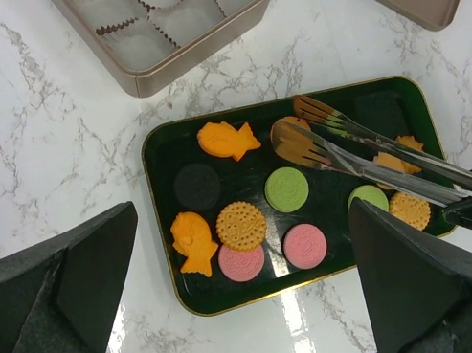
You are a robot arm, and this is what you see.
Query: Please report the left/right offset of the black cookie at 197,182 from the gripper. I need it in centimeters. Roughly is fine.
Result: 4 centimeters left
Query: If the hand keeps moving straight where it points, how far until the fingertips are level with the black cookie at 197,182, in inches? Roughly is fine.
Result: 5 inches
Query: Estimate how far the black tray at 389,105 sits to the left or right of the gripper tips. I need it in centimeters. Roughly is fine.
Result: 17 centimeters right
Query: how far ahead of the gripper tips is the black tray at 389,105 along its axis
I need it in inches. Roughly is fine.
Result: 10 inches
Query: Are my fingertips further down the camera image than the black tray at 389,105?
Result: yes
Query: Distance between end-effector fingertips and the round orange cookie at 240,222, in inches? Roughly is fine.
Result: 8 inches
